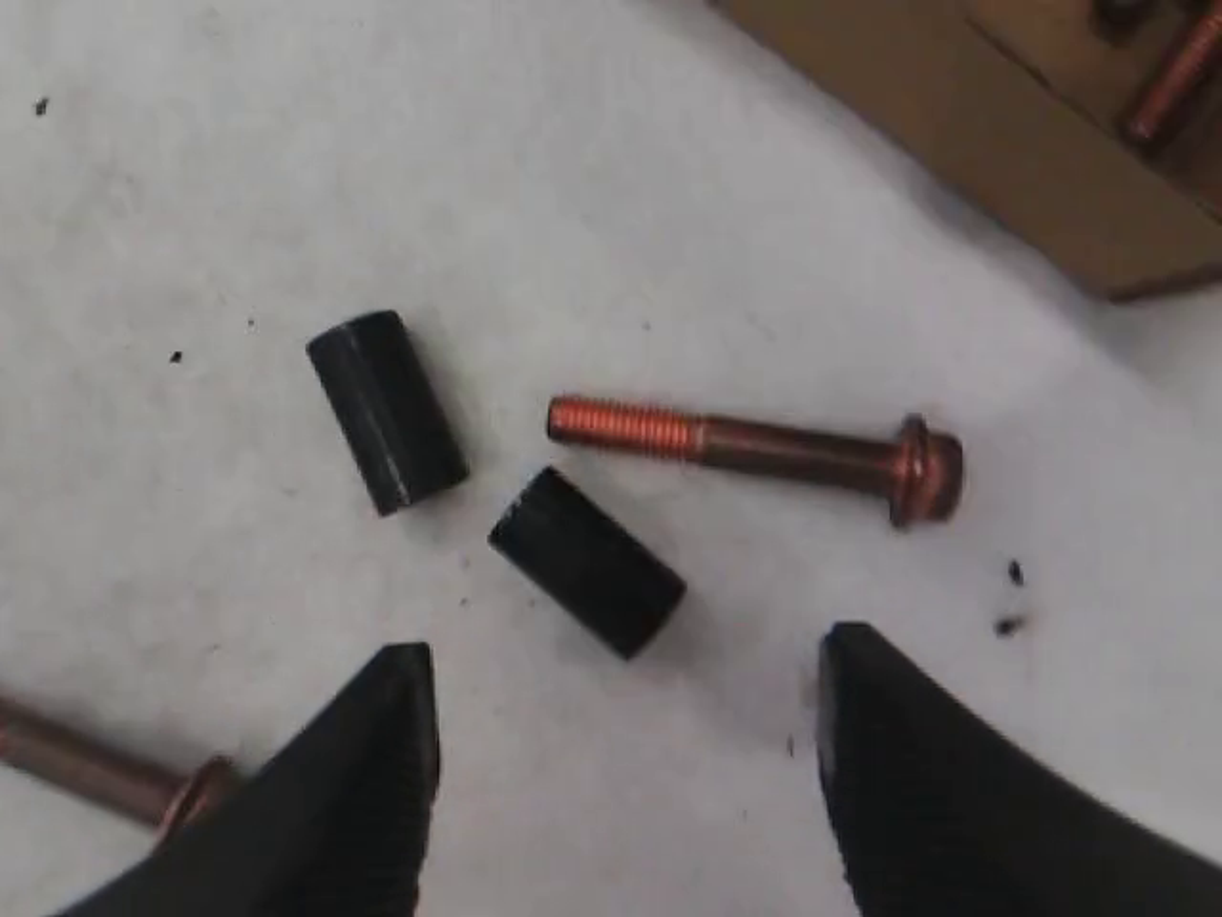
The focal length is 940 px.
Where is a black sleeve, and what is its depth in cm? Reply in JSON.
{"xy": [386, 409], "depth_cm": 15.3}
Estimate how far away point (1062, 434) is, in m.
0.16
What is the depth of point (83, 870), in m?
0.17
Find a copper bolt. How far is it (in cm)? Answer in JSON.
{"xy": [755, 446], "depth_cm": 15.9}
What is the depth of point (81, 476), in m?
0.17
